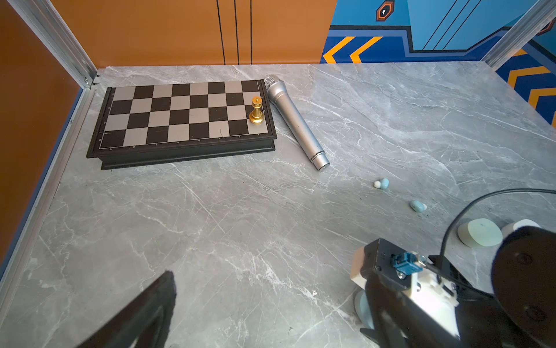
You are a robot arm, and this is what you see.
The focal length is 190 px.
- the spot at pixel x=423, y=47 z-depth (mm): 592
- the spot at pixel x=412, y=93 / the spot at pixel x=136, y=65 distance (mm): 728
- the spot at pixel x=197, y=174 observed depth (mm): 356
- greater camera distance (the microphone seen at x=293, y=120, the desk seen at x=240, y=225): microphone
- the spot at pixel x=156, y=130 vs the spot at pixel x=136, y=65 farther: spot at pixel x=136, y=65
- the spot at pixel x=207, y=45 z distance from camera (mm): 493
